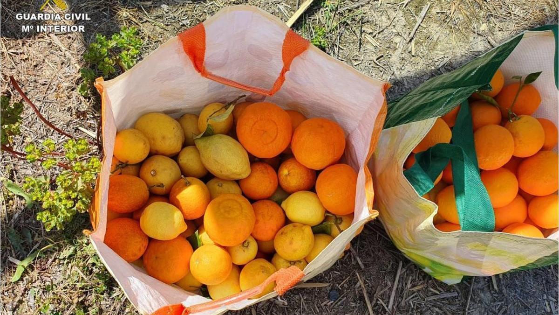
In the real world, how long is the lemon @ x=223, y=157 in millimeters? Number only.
92
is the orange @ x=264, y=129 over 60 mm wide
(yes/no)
Yes
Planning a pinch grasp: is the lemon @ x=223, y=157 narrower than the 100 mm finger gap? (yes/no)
Yes
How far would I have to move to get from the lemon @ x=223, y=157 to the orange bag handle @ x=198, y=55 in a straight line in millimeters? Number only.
150
